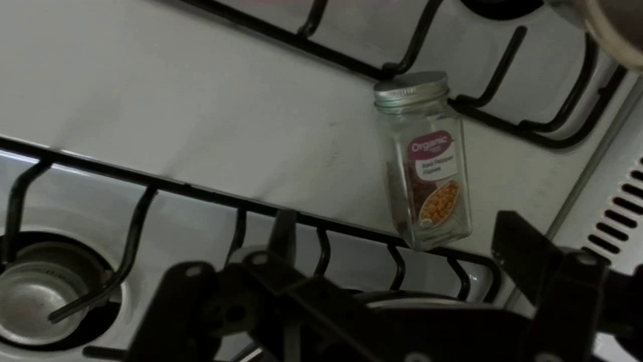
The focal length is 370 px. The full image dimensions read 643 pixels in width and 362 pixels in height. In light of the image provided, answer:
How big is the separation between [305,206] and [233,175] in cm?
5.3

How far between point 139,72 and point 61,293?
16.4 cm

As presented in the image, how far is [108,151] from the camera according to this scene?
219 millimetres

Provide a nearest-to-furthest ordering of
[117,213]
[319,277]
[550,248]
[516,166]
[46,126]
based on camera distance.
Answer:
[319,277]
[550,248]
[46,126]
[117,213]
[516,166]

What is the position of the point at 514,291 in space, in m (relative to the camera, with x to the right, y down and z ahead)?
(0.165, 0.095, 0.320)

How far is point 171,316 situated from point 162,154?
0.515 feet

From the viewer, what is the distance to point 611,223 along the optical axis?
27.1cm

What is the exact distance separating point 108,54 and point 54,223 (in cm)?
12.8

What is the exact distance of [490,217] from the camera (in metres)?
0.29

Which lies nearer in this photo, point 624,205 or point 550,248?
point 550,248

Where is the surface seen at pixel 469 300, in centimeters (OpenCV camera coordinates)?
(12.6, 10.3, 32.0)

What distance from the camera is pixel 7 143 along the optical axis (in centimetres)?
20.9

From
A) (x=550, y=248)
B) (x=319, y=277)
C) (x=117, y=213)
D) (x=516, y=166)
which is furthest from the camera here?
(x=516, y=166)

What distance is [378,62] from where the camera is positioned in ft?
0.80

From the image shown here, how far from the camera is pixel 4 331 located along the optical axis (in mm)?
253

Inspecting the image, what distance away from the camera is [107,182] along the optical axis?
239mm

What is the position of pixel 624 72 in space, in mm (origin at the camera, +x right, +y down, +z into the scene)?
(217, -80, 267)

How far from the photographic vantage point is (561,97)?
0.897 feet

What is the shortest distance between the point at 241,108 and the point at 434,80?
0.369 feet

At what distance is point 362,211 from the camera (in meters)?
0.26

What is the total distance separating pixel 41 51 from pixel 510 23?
0.29m

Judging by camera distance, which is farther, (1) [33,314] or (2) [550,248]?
(1) [33,314]

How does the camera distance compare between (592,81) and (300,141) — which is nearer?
(300,141)
